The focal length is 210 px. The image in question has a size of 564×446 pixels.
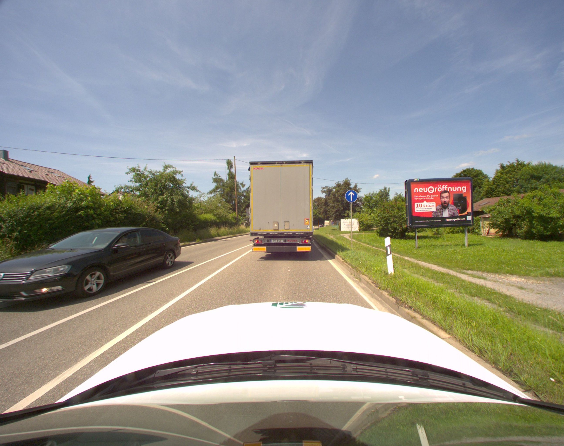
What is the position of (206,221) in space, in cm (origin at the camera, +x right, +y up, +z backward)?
(-839, 2, -2229)

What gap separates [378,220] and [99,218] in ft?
65.1

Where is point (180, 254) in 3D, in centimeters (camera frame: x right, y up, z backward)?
(-406, -123, -808)

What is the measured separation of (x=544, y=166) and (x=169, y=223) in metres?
54.3

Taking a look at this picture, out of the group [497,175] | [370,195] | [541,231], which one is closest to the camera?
[541,231]

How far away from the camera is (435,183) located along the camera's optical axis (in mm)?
12311

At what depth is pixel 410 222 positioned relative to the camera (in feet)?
40.1

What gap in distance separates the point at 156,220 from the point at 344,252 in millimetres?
12621

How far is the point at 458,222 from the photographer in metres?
12.3

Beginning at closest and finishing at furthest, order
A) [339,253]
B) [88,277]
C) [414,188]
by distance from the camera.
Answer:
[88,277] < [339,253] < [414,188]

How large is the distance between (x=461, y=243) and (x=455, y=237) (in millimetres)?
3661

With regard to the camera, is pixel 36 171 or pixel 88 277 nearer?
pixel 88 277

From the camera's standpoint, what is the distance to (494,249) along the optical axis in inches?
423

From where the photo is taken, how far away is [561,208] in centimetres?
1232

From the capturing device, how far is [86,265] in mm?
4797

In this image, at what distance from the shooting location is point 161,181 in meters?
16.2

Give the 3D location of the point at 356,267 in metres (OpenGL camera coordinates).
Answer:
(2.09, -1.34, -6.25)

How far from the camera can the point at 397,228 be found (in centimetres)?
1773

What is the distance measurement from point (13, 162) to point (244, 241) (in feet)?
103

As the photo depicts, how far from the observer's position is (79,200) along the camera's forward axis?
9.22 metres

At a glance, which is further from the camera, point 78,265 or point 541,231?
point 541,231

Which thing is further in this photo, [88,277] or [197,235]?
[197,235]

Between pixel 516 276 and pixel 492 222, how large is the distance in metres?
13.4
